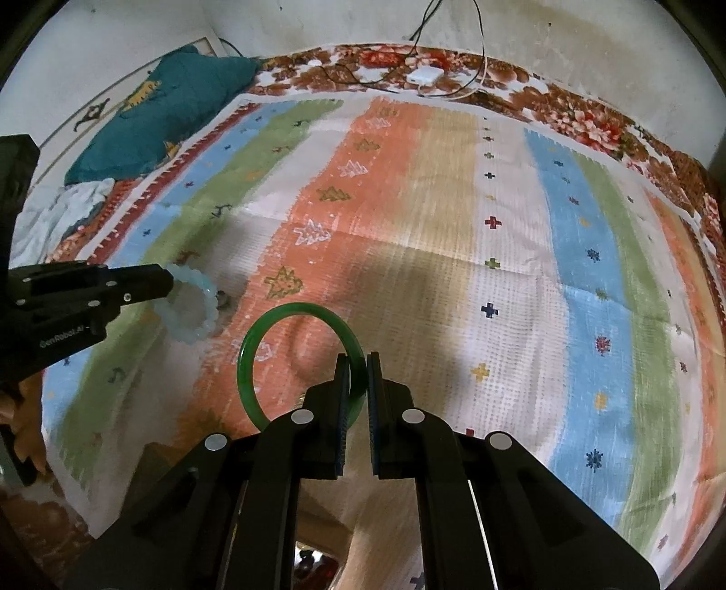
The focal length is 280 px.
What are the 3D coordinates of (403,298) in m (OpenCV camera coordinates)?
(0.036, 0.001, 0.244)

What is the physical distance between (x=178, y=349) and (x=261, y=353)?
3.60 inches

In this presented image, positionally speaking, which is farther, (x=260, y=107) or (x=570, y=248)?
(x=260, y=107)

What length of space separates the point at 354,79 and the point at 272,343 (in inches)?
27.52

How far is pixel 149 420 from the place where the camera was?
0.184 metres

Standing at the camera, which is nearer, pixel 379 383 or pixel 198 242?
pixel 379 383

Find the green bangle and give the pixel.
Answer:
(254, 363)

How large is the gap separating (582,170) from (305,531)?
645 mm

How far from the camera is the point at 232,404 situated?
0.647 ft

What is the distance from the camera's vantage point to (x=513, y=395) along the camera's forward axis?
18.9 cm

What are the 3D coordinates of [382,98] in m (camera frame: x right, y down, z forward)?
(0.043, -0.423, 0.482)

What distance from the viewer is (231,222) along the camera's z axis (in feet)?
1.012

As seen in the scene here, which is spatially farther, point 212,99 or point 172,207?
point 212,99

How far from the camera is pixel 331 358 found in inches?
8.57

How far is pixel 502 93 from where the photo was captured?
0.492m

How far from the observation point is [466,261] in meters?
0.261

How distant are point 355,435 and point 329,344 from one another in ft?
0.251

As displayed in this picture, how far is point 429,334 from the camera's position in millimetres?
225
